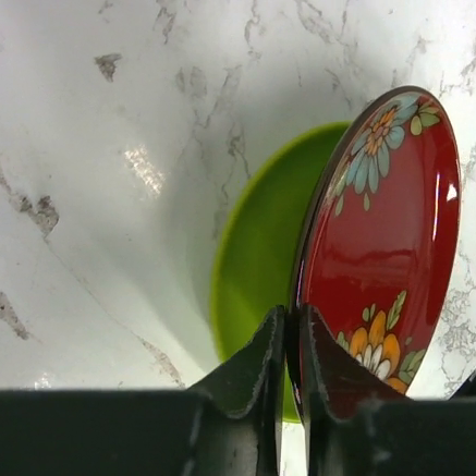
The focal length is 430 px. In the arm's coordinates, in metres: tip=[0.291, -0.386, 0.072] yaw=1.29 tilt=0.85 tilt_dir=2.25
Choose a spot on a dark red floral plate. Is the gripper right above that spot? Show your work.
Dark red floral plate: at (377, 245)
Going straight down, the gripper lands at: (235, 286)
Offset right in the image: about 0.058 m
Offset up in the image: about 0.017 m
Image right, in the arm's axes = (cos(yaw), sin(yaw)) = (cos(1.29), sin(1.29)) = (0.277, 0.961)
Image up, in the arm's axes = (-sin(yaw), cos(yaw)) = (-0.961, 0.277)
Move = offset right * image right + offset up * image up = 0.058 * (0.277, 0.961) + 0.017 * (-0.961, 0.277) = (0.000, 0.060) m
Goal = tip + move = (0.291, -0.386) + (0.000, 0.060) = (0.291, -0.326) m
Distance to move = sqrt(0.000^2 + 0.060^2) = 0.060 m
Lined up (within 0.02 m)? 0.060 >= 0.02, so no
